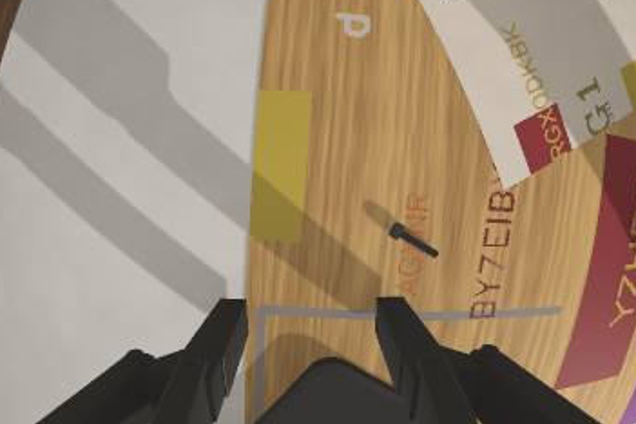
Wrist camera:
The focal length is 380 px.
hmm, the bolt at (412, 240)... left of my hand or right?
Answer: right
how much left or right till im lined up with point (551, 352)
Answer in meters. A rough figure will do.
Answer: right 0.11 m
